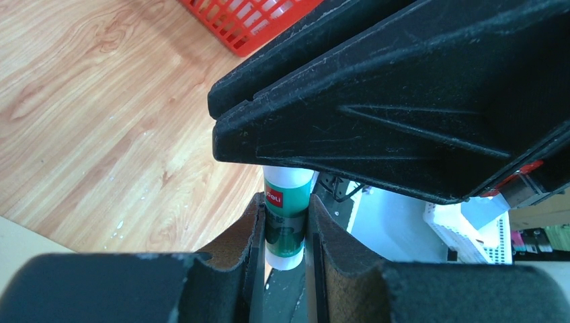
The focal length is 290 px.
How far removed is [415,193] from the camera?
0.311 feet

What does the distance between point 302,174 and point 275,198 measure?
1.5 centimetres

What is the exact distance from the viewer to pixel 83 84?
1.108 ft

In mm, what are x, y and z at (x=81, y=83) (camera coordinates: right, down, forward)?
(-244, -95, 337)

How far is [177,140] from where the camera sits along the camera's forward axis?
39.4 centimetres

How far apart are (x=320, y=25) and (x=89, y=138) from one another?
1.142 ft

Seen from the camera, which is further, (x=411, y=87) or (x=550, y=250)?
(x=550, y=250)

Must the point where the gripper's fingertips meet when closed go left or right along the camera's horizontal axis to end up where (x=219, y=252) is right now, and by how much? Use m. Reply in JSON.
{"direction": "left", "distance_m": 0.017}

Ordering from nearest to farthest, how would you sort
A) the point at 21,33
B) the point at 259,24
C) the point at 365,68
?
the point at 365,68 < the point at 21,33 < the point at 259,24

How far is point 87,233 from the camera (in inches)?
12.09

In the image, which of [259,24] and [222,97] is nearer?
[222,97]

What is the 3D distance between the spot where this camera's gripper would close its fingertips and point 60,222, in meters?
0.279

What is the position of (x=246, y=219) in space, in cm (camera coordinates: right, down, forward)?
(-1.6, 2.0, 10.6)

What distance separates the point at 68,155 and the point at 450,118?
0.368m

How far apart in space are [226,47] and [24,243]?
0.374 metres

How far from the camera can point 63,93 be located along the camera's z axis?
323 mm

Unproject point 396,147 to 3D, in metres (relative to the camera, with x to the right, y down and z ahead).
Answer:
(0.033, -0.005, 0.089)

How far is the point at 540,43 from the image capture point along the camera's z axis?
0.062 meters

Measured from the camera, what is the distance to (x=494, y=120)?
7.9 centimetres

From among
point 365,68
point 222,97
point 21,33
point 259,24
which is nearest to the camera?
point 365,68

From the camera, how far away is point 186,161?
0.395 metres

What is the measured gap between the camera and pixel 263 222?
107mm

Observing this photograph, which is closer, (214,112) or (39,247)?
(214,112)

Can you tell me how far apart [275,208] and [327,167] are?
3.5 centimetres

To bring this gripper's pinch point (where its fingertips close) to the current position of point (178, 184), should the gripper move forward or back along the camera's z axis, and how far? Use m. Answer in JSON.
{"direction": "forward", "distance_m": 0.233}

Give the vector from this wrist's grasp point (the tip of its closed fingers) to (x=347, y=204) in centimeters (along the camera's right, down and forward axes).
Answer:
(11.4, 6.3, 42.9)
